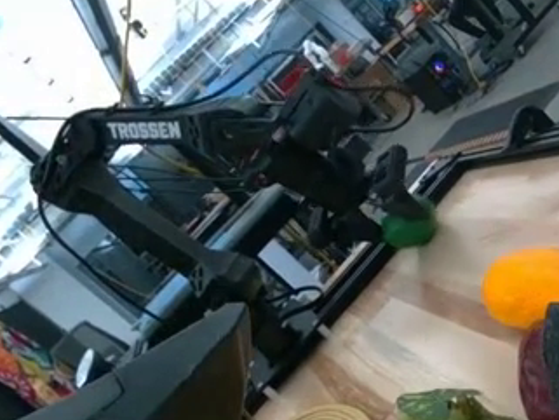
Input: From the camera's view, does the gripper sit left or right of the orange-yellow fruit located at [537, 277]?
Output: Left
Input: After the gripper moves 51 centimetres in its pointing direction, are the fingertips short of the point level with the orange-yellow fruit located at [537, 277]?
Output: Nope
